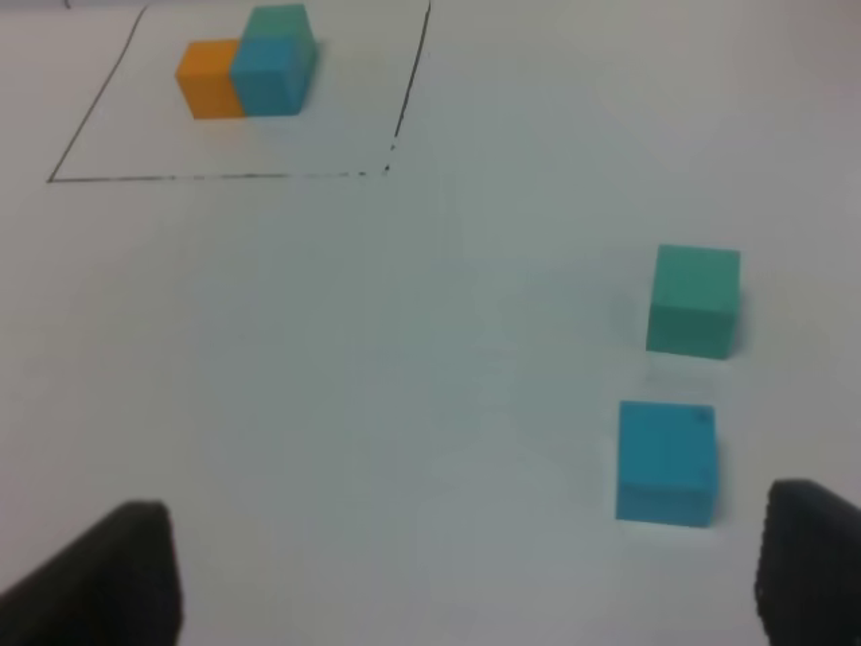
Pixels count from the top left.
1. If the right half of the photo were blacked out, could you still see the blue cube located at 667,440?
no
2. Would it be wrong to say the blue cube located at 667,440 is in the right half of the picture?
no
